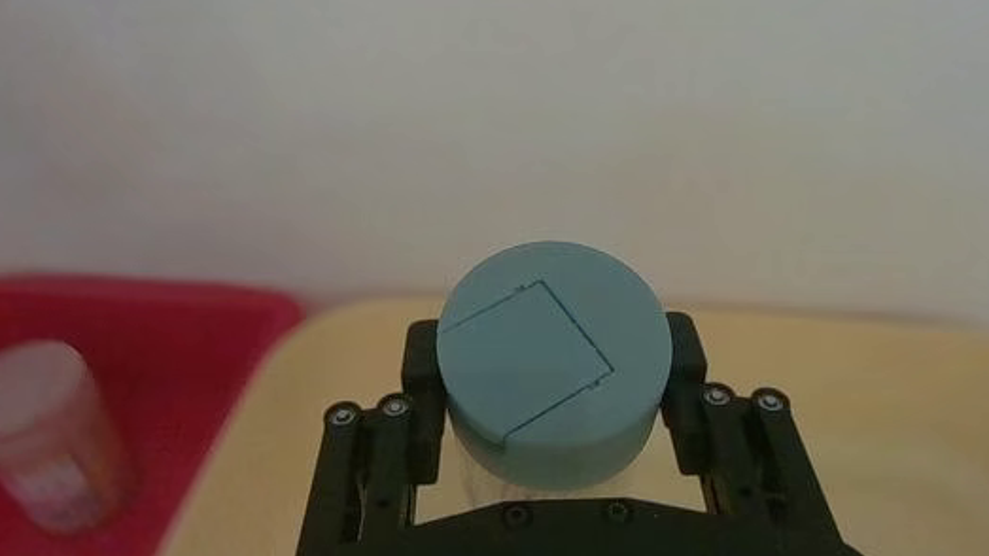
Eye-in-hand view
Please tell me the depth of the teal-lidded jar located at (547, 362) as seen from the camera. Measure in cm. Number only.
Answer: 15.7
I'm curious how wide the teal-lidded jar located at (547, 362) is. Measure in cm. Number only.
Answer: 4.9
